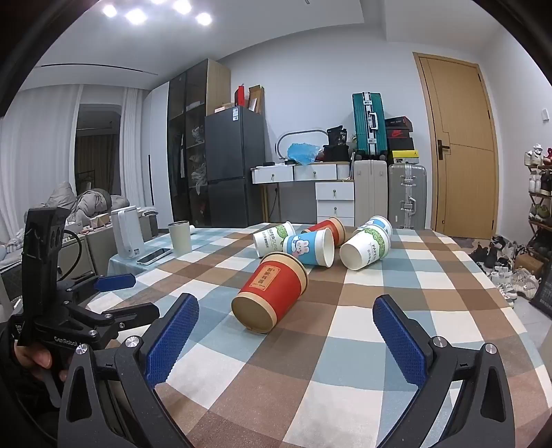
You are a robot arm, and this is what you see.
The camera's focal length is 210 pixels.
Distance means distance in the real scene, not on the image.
From the spot at (338, 159) to the spot at (252, 107) it is 186 centimeters.
Looking through the camera, the spot at (338, 159) is about 209 centimeters away.
The distance separating the spot at (336, 105) and the spot at (361, 100) is roughly 82 centimeters.
